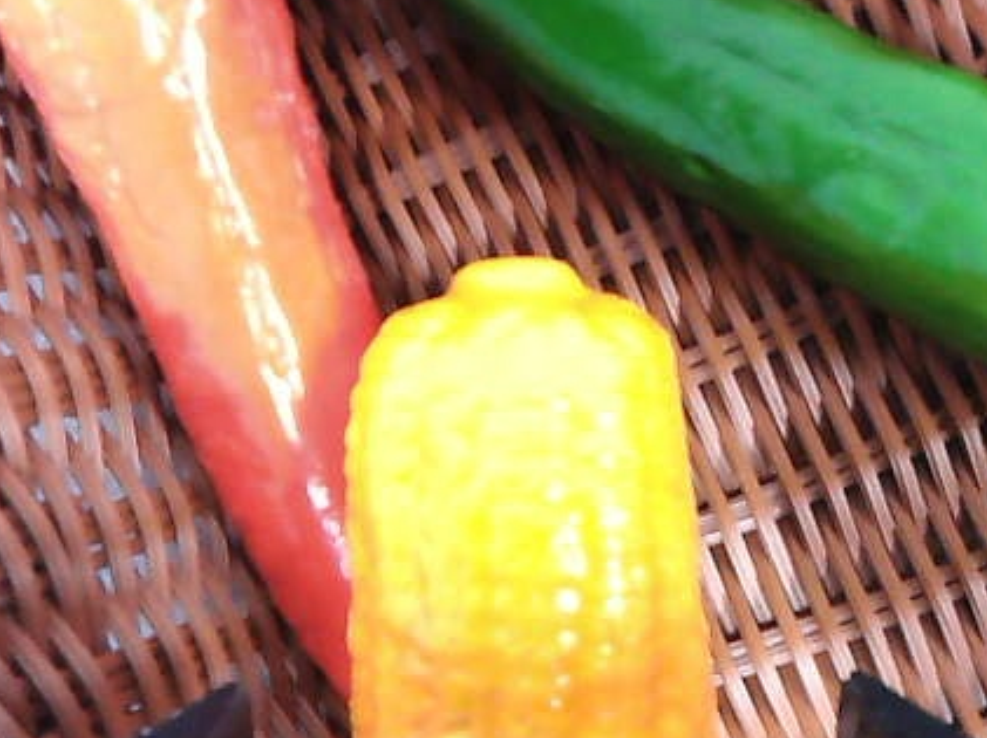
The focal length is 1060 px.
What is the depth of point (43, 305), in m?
0.151
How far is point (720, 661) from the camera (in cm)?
17.2
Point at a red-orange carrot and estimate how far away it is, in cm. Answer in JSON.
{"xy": [193, 190], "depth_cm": 13.9}
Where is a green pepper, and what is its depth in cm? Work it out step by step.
Location: (838, 148)
Endpoints: (771, 230), (856, 32)
Apparent span = √((856 - 771)² + (230 - 32)²) = 215 px
True span ≈ 2.8 cm
Distance = focal length · true span / apparent span = 1060 · 2.8 / 215 = 13.8 cm
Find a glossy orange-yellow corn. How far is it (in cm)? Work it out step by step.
Location: (533, 661)
Endpoints: (350, 645), (708, 630)
Apparent span = √((708 - 350)² + (645 - 630)²) = 358 px
True span ≈ 4.5 cm
Distance = focal length · true span / apparent span = 1060 · 4.5 / 358 = 13.3 cm
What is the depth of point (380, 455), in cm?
12.8
